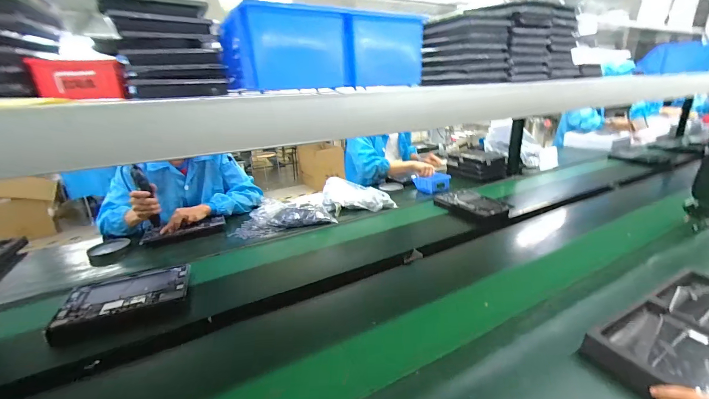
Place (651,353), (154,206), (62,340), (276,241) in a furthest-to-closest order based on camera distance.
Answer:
(276,241)
(154,206)
(62,340)
(651,353)

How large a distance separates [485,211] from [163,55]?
995 mm

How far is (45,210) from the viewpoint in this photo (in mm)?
2026

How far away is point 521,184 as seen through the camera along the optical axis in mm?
1589

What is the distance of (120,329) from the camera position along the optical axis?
2.238ft

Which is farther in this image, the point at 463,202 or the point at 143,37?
the point at 463,202

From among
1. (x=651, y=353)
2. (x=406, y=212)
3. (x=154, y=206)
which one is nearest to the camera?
(x=651, y=353)

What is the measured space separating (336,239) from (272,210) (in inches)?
11.06

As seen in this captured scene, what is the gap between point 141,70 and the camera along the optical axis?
1.803ft

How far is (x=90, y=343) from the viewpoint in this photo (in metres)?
0.648

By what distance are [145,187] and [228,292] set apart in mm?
404

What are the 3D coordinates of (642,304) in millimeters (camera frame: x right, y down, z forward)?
(568, 207, 623)

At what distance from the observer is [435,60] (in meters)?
0.933

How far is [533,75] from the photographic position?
39.68 inches

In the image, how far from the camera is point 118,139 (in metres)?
0.734

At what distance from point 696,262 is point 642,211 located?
20.6cm

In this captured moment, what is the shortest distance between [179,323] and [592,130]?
257.9 centimetres

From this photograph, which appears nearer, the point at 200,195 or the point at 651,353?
the point at 651,353

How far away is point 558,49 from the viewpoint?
1007 millimetres

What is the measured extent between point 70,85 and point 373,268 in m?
0.718

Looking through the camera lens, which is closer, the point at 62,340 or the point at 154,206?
the point at 62,340

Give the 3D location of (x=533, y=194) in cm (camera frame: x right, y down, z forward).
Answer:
(91.4, -2.6, 161.3)

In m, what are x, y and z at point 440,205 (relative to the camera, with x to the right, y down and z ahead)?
(0.344, 0.025, 1.258)
